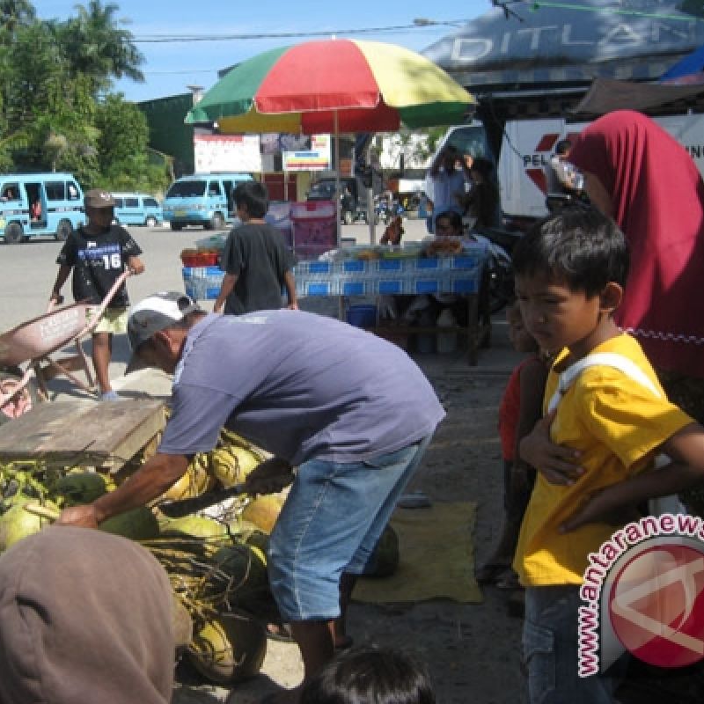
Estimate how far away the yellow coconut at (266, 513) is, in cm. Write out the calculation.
Endpoints: (284, 492), (265, 533)
Actual size ≈ 20.7 cm
Size in the image = √((284 − 265)² + (533 − 492)²) = 45 px
Focal length ≈ 980 px
Distance = focal length × actual size ÷ size in the image = 980 × 20.7 ÷ 45 = 450.8 cm
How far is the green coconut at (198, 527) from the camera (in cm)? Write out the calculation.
Endpoints: (160, 523), (227, 529)
Actual size ≈ 28.3 cm
Size in the image = √((227 − 160)² + (529 − 523)²) = 67 px
Distance = focal length × actual size ÷ size in the image = 980 × 28.3 ÷ 67 = 413.9 cm
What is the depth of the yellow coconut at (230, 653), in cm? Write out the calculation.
Endpoints: (185, 650), (266, 650)
Actual size ≈ 29.5 cm
Size in the image = 266 − 185 = 81 px
Distance = focal length × actual size ÷ size in the image = 980 × 29.5 ÷ 81 = 356.9 cm
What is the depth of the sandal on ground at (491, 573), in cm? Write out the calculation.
Endpoints: (476, 574), (510, 572)
Actual size ≈ 15.7 cm
Size in the image = √((510 − 476)² + (574 − 572)²) = 34 px
Distance = focal length × actual size ÷ size in the image = 980 × 15.7 ÷ 34 = 452.5 cm
